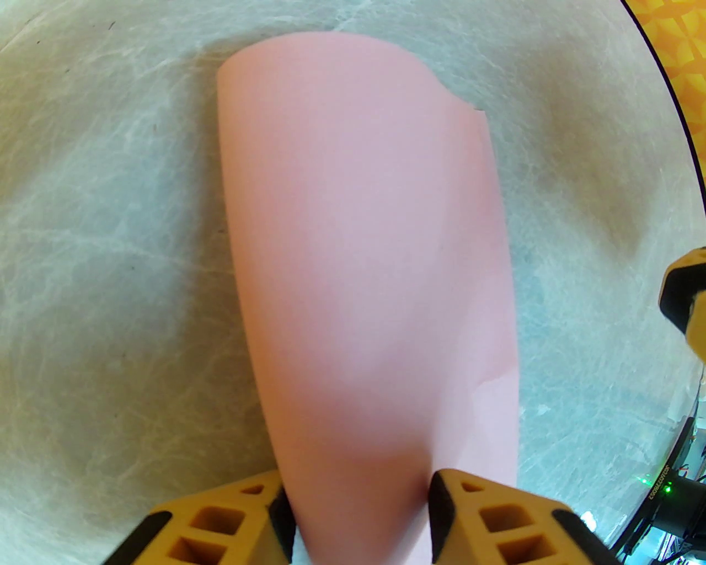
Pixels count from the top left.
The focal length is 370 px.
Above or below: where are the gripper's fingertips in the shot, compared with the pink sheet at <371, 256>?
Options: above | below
below
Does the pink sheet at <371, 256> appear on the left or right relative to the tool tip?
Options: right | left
right
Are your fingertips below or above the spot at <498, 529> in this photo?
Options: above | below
above
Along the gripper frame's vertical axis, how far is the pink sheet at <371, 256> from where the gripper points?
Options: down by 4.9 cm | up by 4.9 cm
up by 4.9 cm
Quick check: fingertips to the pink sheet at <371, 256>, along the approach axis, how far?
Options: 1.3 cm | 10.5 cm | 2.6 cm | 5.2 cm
2.6 cm
